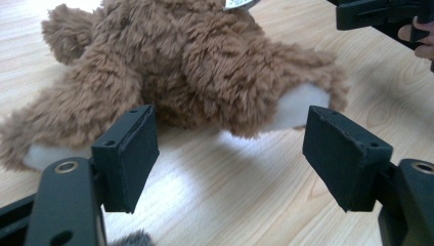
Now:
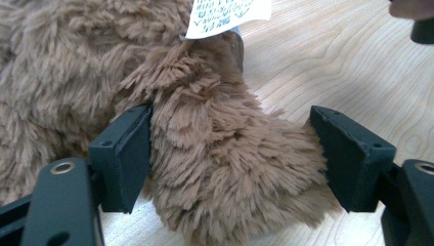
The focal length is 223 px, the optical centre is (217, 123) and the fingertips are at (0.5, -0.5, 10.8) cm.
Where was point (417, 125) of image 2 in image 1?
[382, 101]
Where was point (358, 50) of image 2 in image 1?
[336, 51]
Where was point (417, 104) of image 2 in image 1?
[382, 85]
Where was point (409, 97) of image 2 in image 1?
[379, 80]
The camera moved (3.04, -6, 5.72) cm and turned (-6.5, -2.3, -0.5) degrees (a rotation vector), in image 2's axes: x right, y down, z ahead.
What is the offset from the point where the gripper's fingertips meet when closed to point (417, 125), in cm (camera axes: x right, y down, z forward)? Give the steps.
In image 1: (382, 101)
Lens distortion: small
Corrected for the turn = (382, 101) rotated by (6.5, 2.3, 0.5) degrees = (400, 75)
Disparity in y = 75 - 125 = -50 px
Pixels from centre = 75 - 123 = -48 px
Depth = (focal length * move down - pixels from centre * move ahead) / disparity = (223 * (-6) - (-48) * 5.72) / (-50) = (-1338 - (-274.56)) / (-50) = -1063.44 / (-50) = 21.3 cm
Right of the camera: about 19.3 cm
Down from the camera: about 0.2 cm
From the fingertips = (right, down, depth) - fingertips = (19.3, 0.2, 21.3) - (0.5, -0.5, 10.8) = (18.8, 0.7, 10.5) cm
Between the fingers? no
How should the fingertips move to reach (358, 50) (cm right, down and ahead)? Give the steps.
In image 1: (336, 51)
Lens distortion: small
Corrected for the turn = (336, 51) rotated by (6.5, 2.3, 0.5) degrees = (354, 21)
Disparity in y = 21 - 50 = -29 px
Pixels from centre = 21 - 123 = -102 px
Depth = (focal length * move down - pixels from centre * move ahead) / disparity = (223 * (-6) - (-102) * 5.72) / (-29) = (-1338 - (-583.44)) / (-29) = -754.56 / (-29) = 26.0 cm
Right of the camera: about 16.7 cm
Down from the camera: about -8.6 cm
From the fingertips = (right, down, depth) - fingertips = (16.7, -8.6, 26.0) - (0.5, -0.5, 10.8) = (16.2, -8.1, 15.2) cm
Between the fingers? no
